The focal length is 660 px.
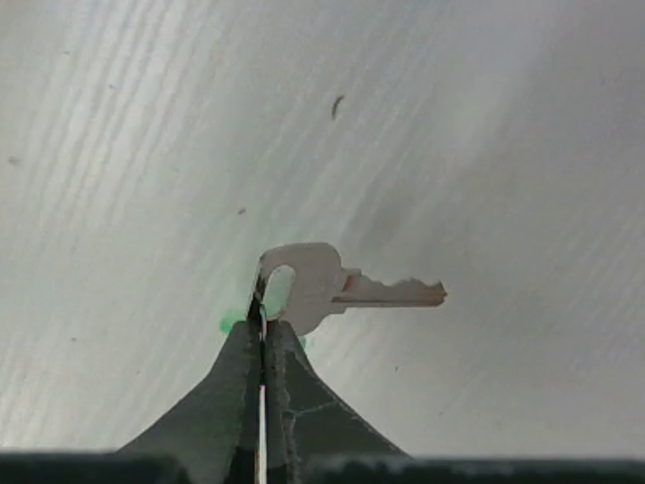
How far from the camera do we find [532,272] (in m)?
0.19

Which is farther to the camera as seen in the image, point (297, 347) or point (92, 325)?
point (92, 325)

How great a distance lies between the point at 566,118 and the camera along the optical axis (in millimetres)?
173

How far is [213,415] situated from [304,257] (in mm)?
68

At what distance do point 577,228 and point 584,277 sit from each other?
1.4 cm

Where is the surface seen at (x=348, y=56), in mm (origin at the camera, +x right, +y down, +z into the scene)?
(7, -47, 172)

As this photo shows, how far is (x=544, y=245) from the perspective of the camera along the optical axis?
0.604 ft

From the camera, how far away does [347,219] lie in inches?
7.33

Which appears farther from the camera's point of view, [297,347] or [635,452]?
[635,452]

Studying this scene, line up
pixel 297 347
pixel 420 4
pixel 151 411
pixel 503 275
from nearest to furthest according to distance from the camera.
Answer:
pixel 297 347 → pixel 420 4 → pixel 503 275 → pixel 151 411

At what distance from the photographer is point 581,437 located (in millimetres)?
202

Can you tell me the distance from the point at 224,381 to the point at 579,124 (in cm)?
11.9

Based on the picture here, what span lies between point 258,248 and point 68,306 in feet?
0.21

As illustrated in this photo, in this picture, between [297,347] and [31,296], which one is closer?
[297,347]

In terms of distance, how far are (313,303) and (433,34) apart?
0.07 metres

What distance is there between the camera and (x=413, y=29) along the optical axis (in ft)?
0.56

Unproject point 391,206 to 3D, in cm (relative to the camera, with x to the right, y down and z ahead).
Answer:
(1.9, -1.0, 18.4)

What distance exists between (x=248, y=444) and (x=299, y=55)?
11.8 cm

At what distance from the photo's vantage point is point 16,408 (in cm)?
21.7

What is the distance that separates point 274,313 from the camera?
0.526 ft

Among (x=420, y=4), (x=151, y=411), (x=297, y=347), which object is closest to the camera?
(x=297, y=347)

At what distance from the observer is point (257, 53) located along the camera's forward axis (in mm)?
174

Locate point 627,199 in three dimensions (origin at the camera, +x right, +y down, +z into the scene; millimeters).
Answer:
(79, -11, 178)
